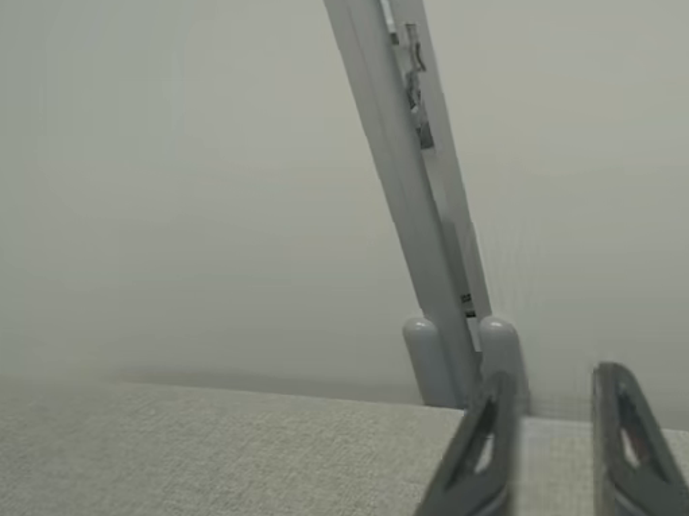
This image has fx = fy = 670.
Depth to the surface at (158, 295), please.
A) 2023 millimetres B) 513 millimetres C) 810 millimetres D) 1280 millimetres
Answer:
C
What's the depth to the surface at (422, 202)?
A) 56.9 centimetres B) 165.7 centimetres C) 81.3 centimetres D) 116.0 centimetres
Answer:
A
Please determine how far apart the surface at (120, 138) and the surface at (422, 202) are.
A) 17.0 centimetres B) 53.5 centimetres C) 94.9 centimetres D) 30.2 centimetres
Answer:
D
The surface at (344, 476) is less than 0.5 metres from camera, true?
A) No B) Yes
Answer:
B
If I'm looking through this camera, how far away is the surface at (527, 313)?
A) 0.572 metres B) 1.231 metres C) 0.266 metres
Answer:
A
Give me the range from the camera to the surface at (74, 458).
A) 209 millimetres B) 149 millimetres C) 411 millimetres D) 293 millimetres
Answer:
C
